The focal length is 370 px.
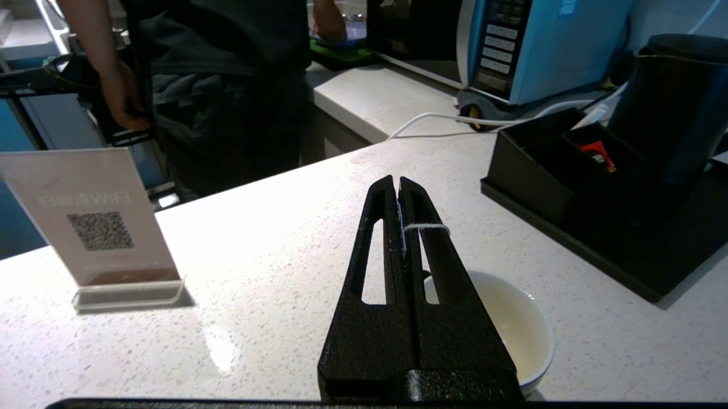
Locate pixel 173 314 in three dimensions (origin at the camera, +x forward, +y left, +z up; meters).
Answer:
(0.352, 0.184, -0.100)

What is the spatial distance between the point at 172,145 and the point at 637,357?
866 millimetres

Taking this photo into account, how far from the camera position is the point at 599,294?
37.7cm

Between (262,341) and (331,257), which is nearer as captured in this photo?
(262,341)

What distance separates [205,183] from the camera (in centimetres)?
87.6

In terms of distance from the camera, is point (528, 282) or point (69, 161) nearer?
point (69, 161)

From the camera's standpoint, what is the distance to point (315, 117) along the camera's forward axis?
94.4 cm

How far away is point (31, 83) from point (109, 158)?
105.0 cm

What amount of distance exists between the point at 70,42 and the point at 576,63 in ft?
4.15

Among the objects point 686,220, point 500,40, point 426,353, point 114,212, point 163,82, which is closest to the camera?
point 426,353

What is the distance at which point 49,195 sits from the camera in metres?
0.30

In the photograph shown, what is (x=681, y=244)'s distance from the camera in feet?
1.40

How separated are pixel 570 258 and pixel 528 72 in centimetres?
39.2

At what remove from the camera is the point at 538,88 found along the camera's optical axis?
704 millimetres

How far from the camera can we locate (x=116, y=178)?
30.0 centimetres

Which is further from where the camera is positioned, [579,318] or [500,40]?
[500,40]

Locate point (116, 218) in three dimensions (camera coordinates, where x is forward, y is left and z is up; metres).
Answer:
(0.323, 0.220, -0.007)

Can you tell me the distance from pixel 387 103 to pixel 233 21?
0.34m

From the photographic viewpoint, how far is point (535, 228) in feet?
1.50

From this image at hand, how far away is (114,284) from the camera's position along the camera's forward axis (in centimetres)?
36.7

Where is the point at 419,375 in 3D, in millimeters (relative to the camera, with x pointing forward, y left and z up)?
(63, -9, -28)

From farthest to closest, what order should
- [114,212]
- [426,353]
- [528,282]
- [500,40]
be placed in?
[500,40] > [528,282] > [114,212] > [426,353]

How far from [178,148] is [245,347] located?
626 mm
